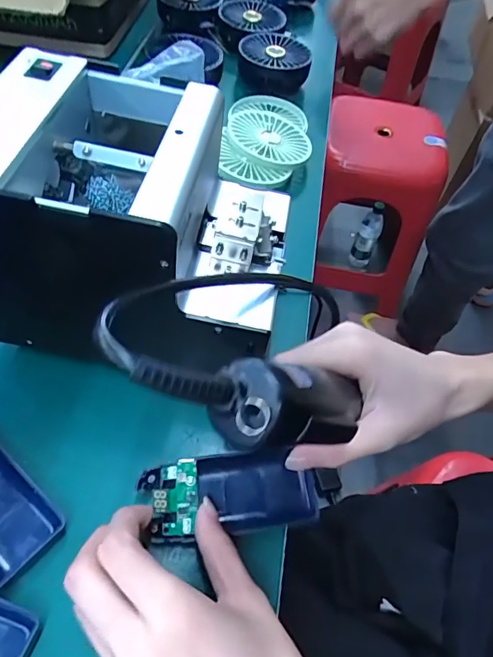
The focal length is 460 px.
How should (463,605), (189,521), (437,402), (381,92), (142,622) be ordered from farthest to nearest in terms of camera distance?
1. (381,92)
2. (463,605)
3. (437,402)
4. (189,521)
5. (142,622)

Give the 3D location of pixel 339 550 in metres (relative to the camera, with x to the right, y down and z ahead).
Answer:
(0.079, 0.188, 0.387)

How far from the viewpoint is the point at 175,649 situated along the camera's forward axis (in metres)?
0.176

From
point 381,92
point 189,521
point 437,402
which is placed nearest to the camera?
point 189,521

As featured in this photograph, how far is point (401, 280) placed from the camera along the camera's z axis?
4.268 feet

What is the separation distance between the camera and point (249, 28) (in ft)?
1.895

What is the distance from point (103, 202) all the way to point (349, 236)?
117.1cm

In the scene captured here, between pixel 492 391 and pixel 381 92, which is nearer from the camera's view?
pixel 492 391

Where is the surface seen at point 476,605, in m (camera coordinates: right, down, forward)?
(0.166, 0.199, 0.329)

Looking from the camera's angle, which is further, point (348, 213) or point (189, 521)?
point (348, 213)

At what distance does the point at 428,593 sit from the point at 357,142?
92.6 cm

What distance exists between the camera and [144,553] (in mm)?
201

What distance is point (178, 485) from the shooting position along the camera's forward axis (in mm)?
260

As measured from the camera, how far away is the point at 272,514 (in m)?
0.270

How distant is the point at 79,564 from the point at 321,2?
71.3cm

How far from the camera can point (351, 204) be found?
1.315 metres

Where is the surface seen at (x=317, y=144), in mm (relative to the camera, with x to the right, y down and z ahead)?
(79, -204, 505)

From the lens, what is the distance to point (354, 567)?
15.02 inches

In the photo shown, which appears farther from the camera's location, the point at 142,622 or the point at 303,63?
the point at 303,63

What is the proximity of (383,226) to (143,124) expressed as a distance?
1179 mm

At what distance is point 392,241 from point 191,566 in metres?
1.314

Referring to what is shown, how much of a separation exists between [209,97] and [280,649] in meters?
0.289

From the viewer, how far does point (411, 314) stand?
1.163 m
